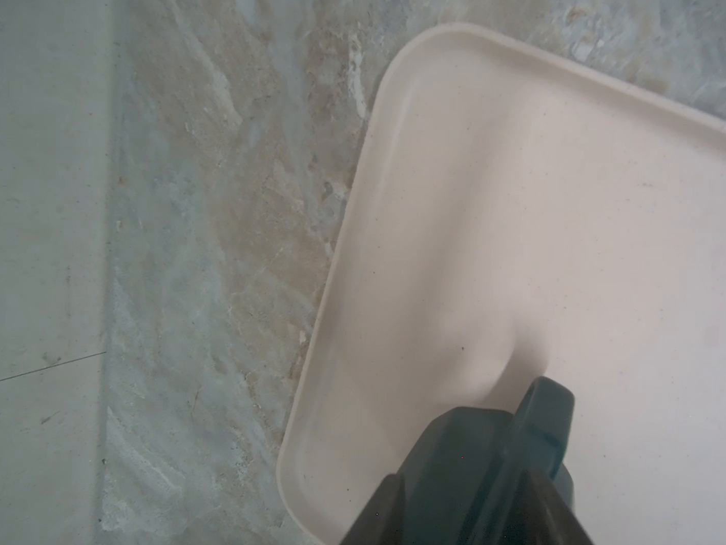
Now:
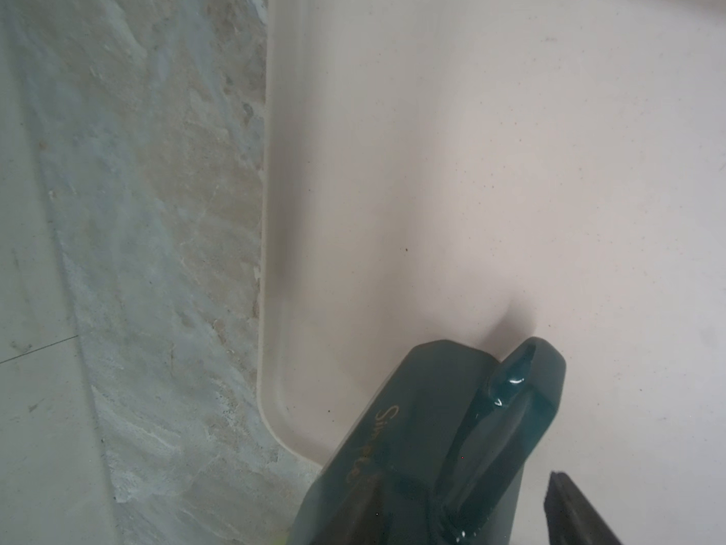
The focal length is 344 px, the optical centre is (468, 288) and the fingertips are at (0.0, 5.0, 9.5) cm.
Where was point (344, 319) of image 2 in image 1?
[384, 402]
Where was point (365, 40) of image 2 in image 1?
[459, 150]
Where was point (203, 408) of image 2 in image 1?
[215, 455]
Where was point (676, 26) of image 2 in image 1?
out of view
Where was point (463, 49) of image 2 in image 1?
[556, 176]
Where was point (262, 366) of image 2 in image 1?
[290, 432]
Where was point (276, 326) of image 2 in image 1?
[312, 394]
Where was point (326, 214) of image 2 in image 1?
[386, 298]
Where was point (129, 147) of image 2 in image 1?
[204, 197]
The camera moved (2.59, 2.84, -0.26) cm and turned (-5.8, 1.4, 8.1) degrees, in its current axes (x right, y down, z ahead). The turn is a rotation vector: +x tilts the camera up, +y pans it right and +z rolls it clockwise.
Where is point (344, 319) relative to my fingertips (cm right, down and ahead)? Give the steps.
Match in image 1: (384, 402)
Lens distortion: small, but non-square pixels can throw off triangulation
Depth ~ 19.3 cm
Right of the camera = (x - centre x) * depth / focal length = (344 - 468) * 19.3 / 344 = -7.0 cm
Down from the camera = (y - centre y) * depth / focal length = (319 - 288) * 19.3 / 344 = 1.7 cm
From the fingertips = (right, down, depth) - fingertips = (-7.0, 1.7, 19.3) - (0.0, 5.0, 9.5) = (-7.0, -3.3, 9.8) cm
Between the fingers? no
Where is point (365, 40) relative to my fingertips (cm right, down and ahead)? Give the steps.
Match in image 1: (459, 150)
Lens distortion: small, but non-square pixels can throw off triangulation
Depth ~ 14.1 cm
Right of the camera ~ -4.2 cm
Down from the camera ~ -9.6 cm
From the fingertips = (right, down, depth) - fingertips = (-4.2, -9.6, 14.1) - (0.0, 5.0, 9.5) = (-4.2, -14.6, 4.6) cm
Between the fingers? no
